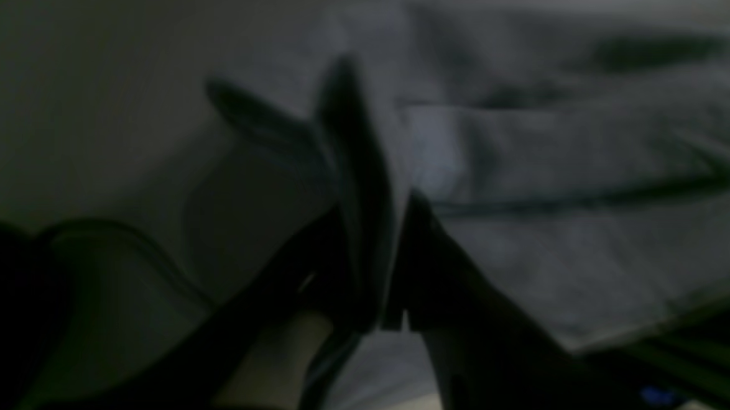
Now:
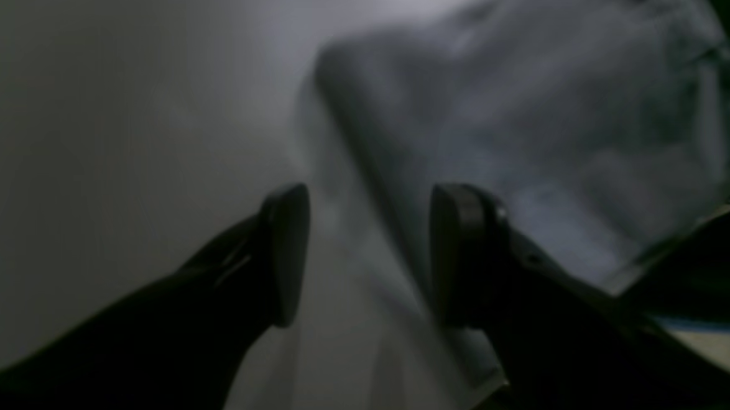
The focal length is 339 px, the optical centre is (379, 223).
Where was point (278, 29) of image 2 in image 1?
out of view
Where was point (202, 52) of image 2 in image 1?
out of view
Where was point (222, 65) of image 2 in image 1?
out of view
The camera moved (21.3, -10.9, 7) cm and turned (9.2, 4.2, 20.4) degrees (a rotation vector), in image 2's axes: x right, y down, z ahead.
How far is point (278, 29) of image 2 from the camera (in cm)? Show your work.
Match in image 1: out of view, so can't triangulate
Estimated depth ~ 19.4 cm
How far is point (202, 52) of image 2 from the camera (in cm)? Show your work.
Match in image 1: out of view, so can't triangulate
Estimated depth ~ 18.0 cm
